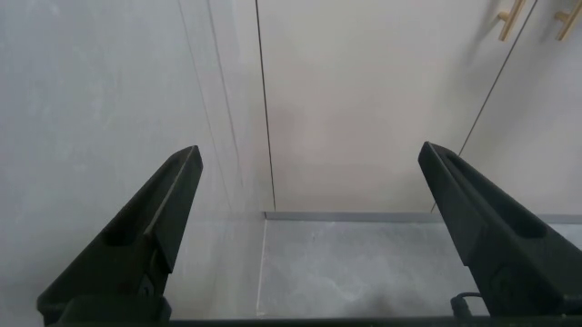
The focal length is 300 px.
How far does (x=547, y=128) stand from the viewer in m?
0.582

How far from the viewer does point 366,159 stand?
0.629 metres

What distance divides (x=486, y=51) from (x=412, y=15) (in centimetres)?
14.1

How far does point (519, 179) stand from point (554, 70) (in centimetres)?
29.4

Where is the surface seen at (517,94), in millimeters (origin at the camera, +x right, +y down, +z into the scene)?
(410, -133, 524)

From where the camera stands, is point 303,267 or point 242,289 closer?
point 242,289

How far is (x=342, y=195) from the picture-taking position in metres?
0.716

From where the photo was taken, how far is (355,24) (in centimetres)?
43.0

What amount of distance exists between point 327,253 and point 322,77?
0.484 m

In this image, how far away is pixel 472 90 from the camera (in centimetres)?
50.8

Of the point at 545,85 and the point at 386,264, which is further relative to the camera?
the point at 386,264

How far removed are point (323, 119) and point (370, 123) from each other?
0.091 metres

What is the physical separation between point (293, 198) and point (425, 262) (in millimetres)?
396

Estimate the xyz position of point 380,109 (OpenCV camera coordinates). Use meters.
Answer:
(0.166, -0.106, 0.538)

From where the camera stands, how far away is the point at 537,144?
61.2 centimetres

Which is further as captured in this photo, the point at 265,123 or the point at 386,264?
the point at 386,264

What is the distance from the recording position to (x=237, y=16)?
0.432 meters

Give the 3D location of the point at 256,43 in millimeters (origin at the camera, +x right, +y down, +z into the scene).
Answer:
(-51, -195, 461)

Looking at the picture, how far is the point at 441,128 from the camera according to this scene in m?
0.568

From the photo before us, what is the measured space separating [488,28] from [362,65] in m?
0.187

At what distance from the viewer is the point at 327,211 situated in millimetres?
762
